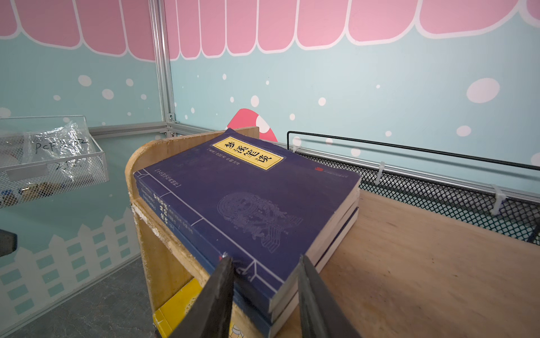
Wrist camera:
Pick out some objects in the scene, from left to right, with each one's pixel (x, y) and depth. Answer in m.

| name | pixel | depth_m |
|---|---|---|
| clear plastic bag | [60, 144] | 0.451 |
| yellow book | [167, 318] | 0.242 |
| dark blue book | [264, 205] | 0.137 |

